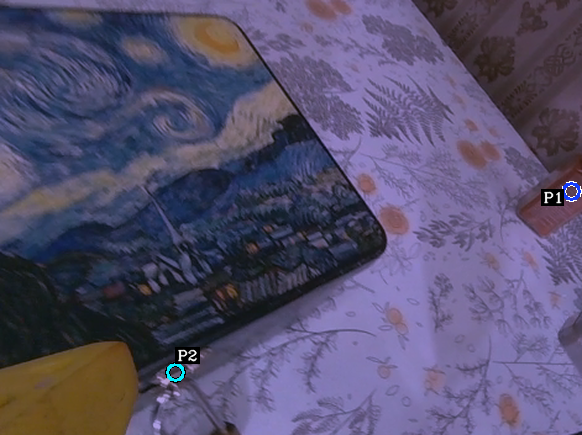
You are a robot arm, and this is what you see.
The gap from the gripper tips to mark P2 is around eleven centimetres.
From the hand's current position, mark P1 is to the right.
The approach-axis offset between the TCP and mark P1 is thirty-five centimetres.
